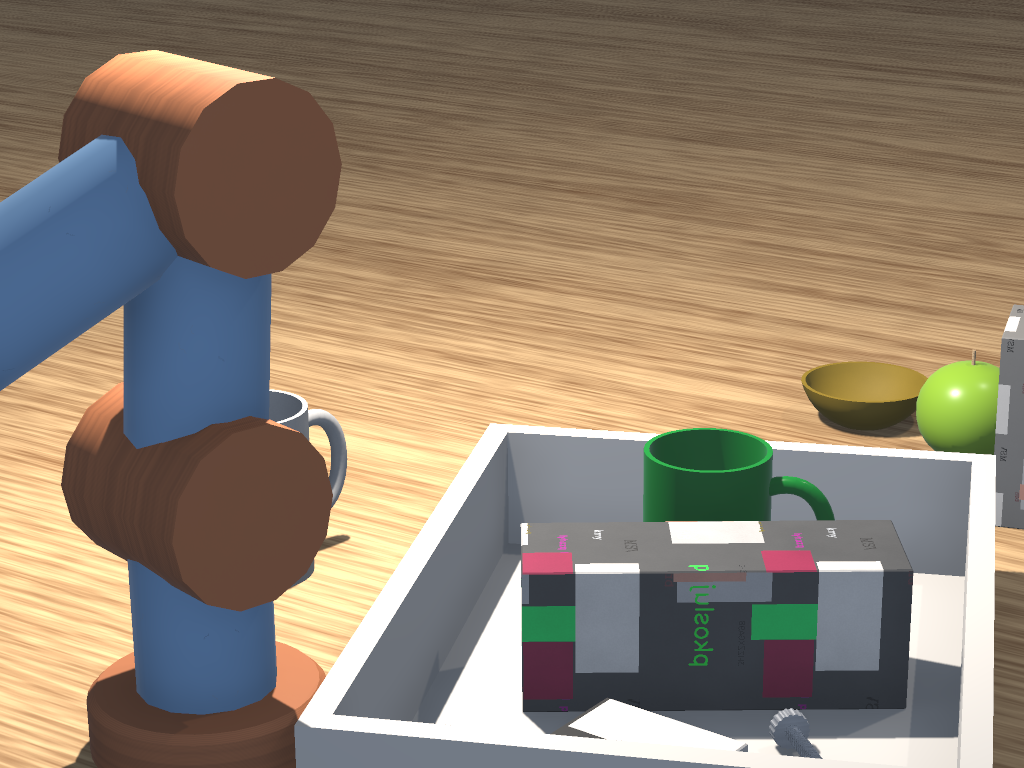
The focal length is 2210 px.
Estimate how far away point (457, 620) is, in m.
1.220
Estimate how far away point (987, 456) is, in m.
1.279
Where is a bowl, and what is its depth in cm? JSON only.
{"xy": [863, 393], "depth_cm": 158.7}
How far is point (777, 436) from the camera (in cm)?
153.3
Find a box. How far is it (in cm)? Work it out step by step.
Pixel: (715, 615)
Edges: (522, 617), (910, 614)
Size in pixels = √((910 − 522)² + (617 − 614)²) = 388 px
Actual size ≈ 19.6 cm
Depth = focal length × actual size ÷ size in pixels = 2210 × 19.6 ÷ 388 = 111.6 cm
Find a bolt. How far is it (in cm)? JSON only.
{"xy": [792, 732], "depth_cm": 108.6}
